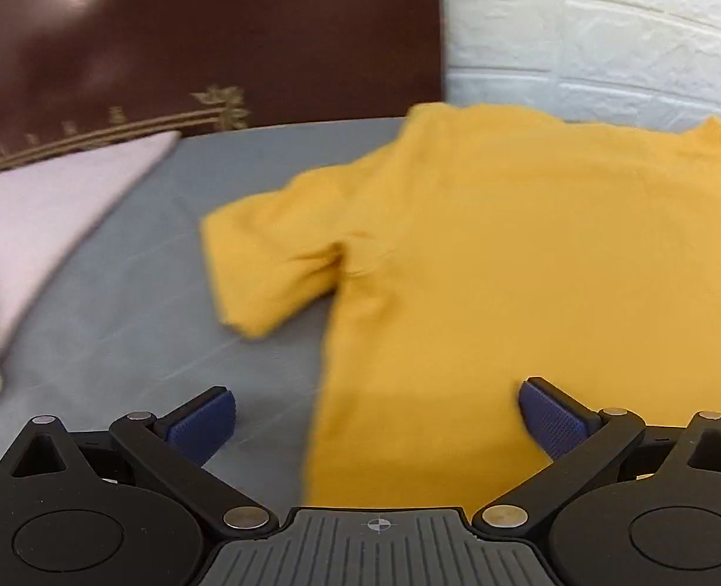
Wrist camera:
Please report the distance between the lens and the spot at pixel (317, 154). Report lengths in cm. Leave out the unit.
28.5
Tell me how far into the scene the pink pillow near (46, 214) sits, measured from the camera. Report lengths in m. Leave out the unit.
0.269
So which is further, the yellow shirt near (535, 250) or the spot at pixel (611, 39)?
spot at pixel (611, 39)
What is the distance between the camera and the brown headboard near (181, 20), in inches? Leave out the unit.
11.3
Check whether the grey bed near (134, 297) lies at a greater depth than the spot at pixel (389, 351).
Yes.
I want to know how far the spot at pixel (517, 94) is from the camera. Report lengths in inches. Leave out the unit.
12.9
